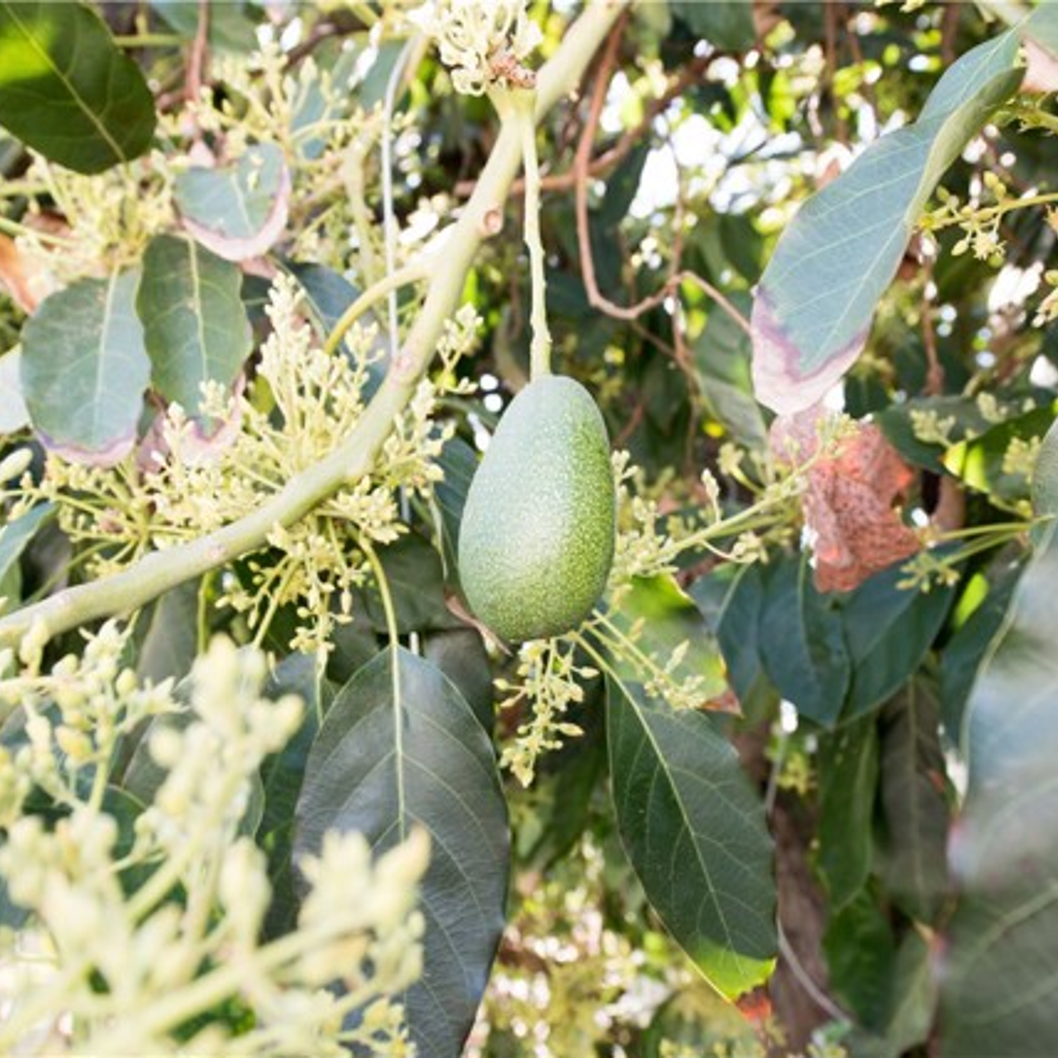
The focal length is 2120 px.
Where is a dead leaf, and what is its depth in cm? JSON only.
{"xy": [848, 501], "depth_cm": 93.3}
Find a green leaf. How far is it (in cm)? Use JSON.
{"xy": [865, 236], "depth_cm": 70.3}
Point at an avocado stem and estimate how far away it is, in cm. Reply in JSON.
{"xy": [533, 234], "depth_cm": 74.8}
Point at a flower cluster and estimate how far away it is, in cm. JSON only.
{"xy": [268, 464], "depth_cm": 78.1}
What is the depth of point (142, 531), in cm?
84.1
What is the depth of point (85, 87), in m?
0.876
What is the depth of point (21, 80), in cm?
86.0
